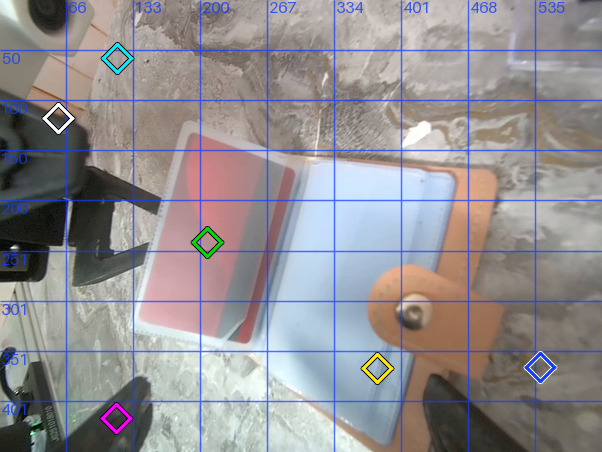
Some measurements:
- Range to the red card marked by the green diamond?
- 126 mm
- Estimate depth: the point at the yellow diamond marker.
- 105 mm
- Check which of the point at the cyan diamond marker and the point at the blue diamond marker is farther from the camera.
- The point at the cyan diamond marker
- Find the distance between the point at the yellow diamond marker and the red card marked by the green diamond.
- 85 mm
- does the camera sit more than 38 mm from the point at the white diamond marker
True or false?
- True
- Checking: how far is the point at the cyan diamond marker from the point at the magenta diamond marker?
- 426 mm
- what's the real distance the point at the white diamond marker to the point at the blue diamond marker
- 145 mm
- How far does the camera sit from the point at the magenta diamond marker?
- 73 mm
